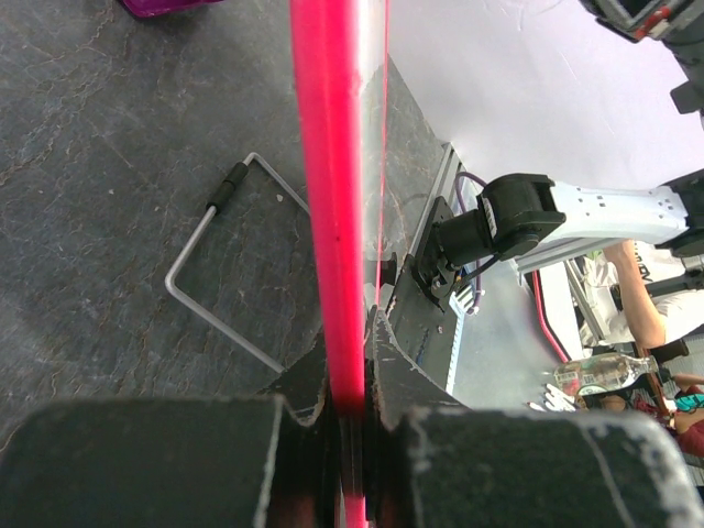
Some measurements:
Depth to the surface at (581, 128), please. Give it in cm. About 71.2 cm
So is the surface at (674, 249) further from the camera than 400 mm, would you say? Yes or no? Yes
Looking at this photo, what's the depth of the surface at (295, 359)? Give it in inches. About 11.9 in
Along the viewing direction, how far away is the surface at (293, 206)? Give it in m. About 0.360 m
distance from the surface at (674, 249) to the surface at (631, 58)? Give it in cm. About 29.5 cm
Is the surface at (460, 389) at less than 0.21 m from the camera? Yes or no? No
